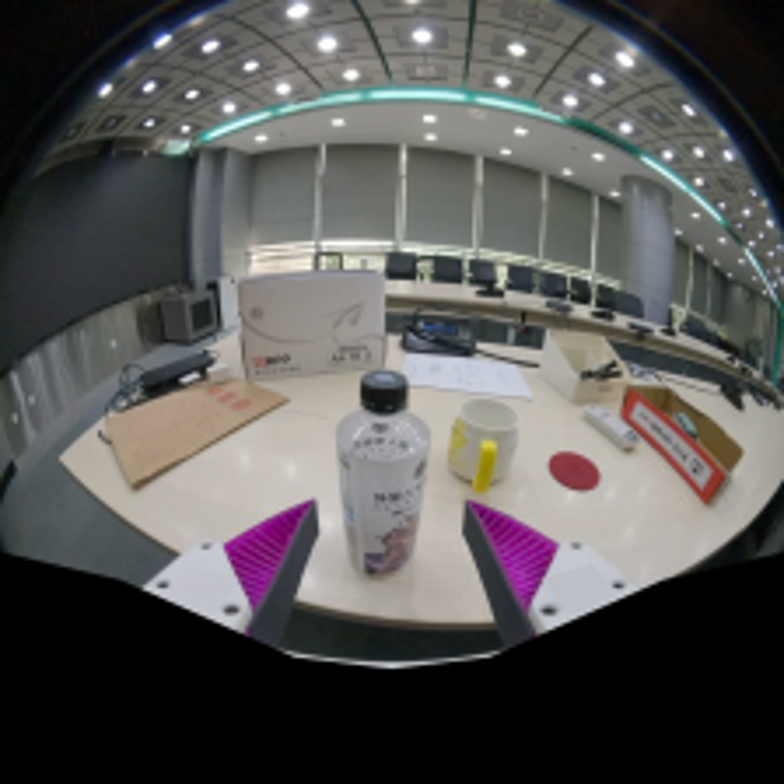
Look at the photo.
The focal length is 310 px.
1. To crop the small bottle at <383, 449> out of this picture while leaving the red round disc at <568, 470> in, which edge, right or left, should the crop come from?
Left.
2. Which side of the small bottle at <383, 449>, left or right from the camera's view, is nearer to the red round disc at <568, 470> for a hand to reach in?
Right.
3. In a depth visualization where nearer surfaces are drawn brighter, which would appear brighter, the red round disc at <568, 470> or the small bottle at <383, 449>?
The small bottle.
4. Were the two exactly the same model, which would appear tinier in this gripper's view, the small bottle at <383, 449> or the red round disc at <568, 470>?
The red round disc.
